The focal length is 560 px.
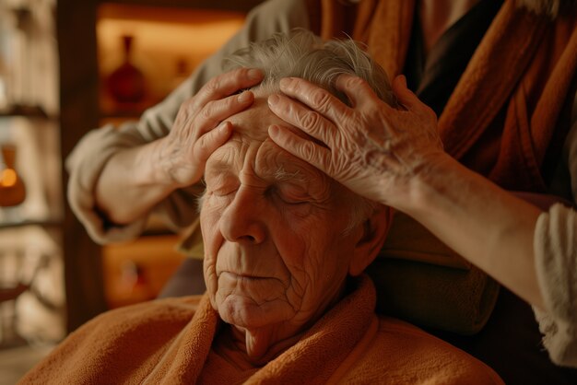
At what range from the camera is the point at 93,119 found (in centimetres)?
284

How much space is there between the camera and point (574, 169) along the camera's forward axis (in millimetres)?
1128

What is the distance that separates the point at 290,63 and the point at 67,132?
2046 millimetres

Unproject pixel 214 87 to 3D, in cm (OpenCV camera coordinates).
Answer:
(-14, -20, 107)

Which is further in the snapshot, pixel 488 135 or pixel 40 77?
pixel 40 77

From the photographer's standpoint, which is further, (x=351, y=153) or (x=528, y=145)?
(x=528, y=145)

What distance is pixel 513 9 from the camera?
4.34 feet

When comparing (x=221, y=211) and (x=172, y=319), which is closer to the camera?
(x=221, y=211)

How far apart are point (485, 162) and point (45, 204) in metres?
2.33

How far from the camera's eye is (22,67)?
2.88 m

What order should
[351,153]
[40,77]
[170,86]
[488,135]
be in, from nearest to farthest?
[351,153]
[488,135]
[40,77]
[170,86]

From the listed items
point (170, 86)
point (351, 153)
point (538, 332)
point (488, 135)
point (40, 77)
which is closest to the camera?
point (351, 153)

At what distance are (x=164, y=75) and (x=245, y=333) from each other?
2664mm

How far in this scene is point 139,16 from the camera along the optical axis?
3.17 meters

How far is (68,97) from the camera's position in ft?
9.09

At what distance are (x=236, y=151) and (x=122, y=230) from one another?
762 mm

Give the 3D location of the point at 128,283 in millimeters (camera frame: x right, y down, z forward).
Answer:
(-908, 515, 3152)

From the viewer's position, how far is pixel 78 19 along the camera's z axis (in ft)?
9.09

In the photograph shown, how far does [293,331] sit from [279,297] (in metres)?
0.11

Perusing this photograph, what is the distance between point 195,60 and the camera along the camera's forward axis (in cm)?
351

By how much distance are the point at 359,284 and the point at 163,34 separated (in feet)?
8.92

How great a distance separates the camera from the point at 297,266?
0.97 meters

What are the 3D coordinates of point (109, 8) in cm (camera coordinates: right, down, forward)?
(-96, -99, 298)
